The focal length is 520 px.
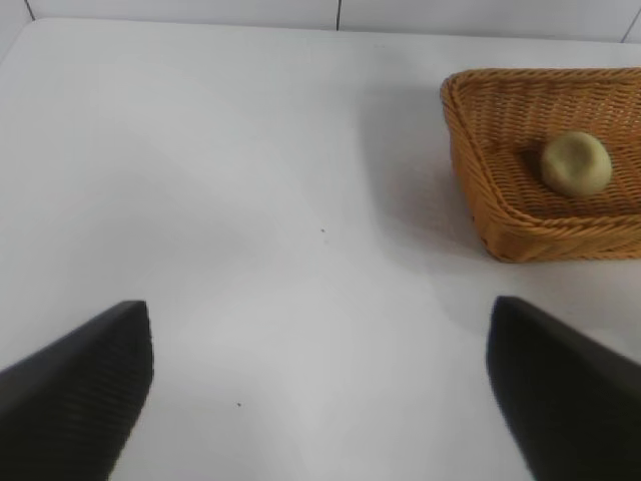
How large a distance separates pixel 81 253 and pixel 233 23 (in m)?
0.383

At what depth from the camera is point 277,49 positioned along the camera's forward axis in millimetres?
647

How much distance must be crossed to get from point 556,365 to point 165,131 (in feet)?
1.669

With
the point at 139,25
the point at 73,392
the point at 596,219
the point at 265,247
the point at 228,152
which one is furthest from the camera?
the point at 139,25

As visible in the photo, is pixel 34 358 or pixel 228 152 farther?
pixel 228 152

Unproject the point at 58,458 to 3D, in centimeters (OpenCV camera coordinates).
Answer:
(-4.3, 3.7, 8.3)

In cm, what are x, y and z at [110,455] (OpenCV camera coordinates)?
(-4.3, 4.5, 10.3)

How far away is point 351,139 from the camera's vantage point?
551mm

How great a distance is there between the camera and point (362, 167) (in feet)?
1.725

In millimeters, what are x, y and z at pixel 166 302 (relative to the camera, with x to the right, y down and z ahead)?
(-128, 60, 416)

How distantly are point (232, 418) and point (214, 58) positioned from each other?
43.4 cm

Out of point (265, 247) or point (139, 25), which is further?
point (139, 25)

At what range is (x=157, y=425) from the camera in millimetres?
356

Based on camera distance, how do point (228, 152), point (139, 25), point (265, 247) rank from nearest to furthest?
point (265, 247), point (228, 152), point (139, 25)

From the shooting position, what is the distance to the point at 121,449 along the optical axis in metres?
0.109

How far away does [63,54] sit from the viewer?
2.010 feet

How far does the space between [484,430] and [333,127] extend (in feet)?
1.095

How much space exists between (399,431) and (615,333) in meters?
0.201

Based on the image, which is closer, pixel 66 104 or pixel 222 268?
pixel 222 268

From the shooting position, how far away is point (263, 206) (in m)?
0.485

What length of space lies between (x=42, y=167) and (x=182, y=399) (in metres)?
0.278

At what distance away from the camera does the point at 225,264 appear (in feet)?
1.451

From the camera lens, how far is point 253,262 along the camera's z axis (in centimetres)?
44.5
